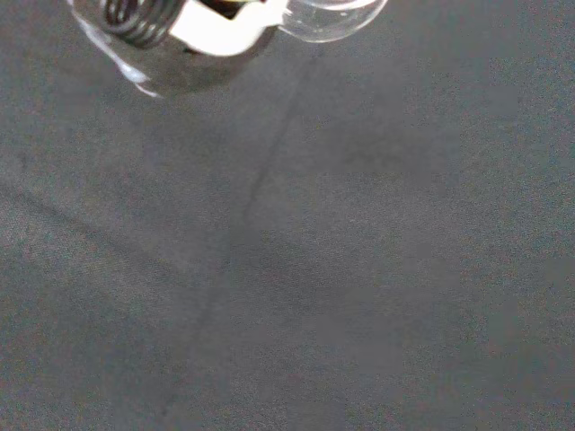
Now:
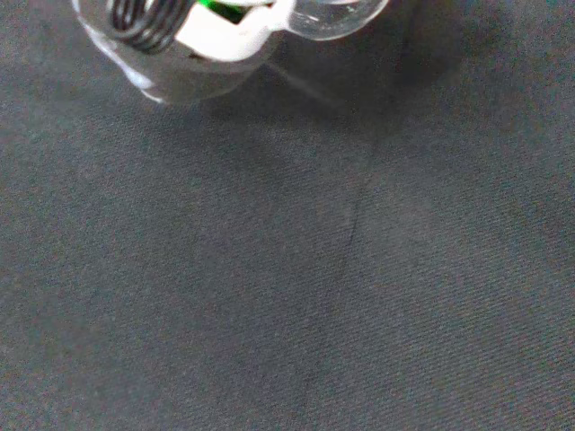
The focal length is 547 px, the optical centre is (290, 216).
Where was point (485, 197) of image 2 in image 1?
[283, 296]
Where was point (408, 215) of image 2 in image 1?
[237, 304]
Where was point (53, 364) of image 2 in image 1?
[11, 382]
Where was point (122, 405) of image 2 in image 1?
[53, 409]
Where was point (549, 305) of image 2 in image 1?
[306, 363]
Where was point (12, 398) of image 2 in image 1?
out of view
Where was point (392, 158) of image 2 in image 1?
[233, 267]
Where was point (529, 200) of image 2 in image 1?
[307, 300]
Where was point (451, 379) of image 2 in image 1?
[245, 402]
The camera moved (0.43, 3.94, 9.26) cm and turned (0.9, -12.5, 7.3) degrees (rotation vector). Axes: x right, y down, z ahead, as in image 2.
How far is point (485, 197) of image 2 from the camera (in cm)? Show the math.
Match in image 1: (283, 296)
Lens distortion: small
Corrected for the turn = (283, 296) rotated by (-0.9, 12.5, -7.3) degrees = (415, 299)
Shift in y = 299 - 197 = 102 px
Pixels from centre = 299 - 216 = 83 px
Depth = (focal length * move down - pixels from centre * move ahead) / shift = (547 * 3.94 - 83 * 9.26) / 102 = (2155.18 - 768.58) / 102 = 1386.6 / 102 = 13.6 cm
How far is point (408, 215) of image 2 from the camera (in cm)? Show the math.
Match in image 1: (237, 304)
Lens distortion: small
Corrected for the turn = (237, 304) rotated by (-0.9, 12.5, -7.3) degrees = (369, 312)
Shift in y = 312 - 215 = 97 px
Pixels from centre = 312 - 216 = 96 px
Depth = (focal length * move down - pixels from centre * move ahead) / shift = (547 * 3.94 - 96 * 9.26) / 97 = (2155.18 - 888.96) / 97 = 1266.22 / 97 = 13.1 cm
